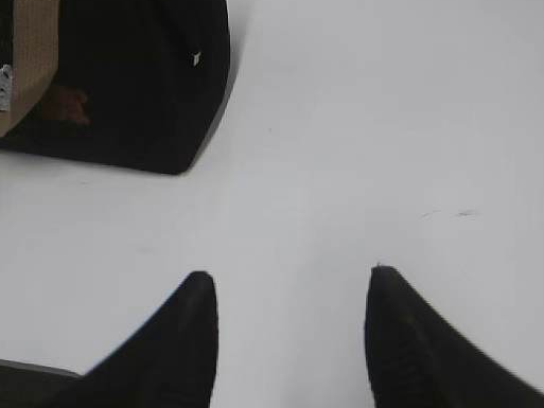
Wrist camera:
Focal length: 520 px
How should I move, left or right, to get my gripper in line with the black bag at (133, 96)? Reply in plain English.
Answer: The black bag at (133, 96)? left.
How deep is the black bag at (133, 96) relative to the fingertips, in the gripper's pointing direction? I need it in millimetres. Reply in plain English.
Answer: Estimated 265 millimetres.
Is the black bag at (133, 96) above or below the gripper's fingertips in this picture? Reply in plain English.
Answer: The black bag at (133, 96) appears above the gripper's fingertips in the picture.
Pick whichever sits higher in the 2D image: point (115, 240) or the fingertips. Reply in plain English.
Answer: Point (115, 240) is higher in the 2D image.
